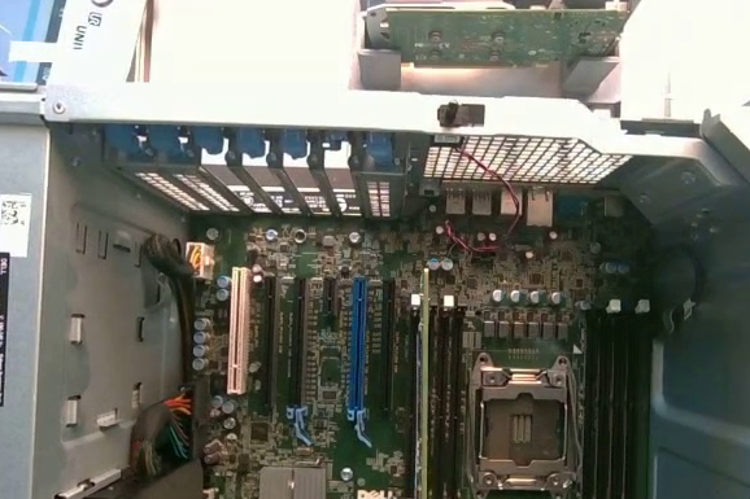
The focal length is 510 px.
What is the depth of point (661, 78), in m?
0.390
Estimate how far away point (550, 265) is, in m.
0.363
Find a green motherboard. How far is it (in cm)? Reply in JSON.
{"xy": [322, 428], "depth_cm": 35.6}
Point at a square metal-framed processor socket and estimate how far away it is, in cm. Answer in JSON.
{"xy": [518, 421], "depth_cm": 35.6}
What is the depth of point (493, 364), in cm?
35.9
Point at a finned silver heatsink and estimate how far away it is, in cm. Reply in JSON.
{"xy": [292, 497], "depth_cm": 34.7}
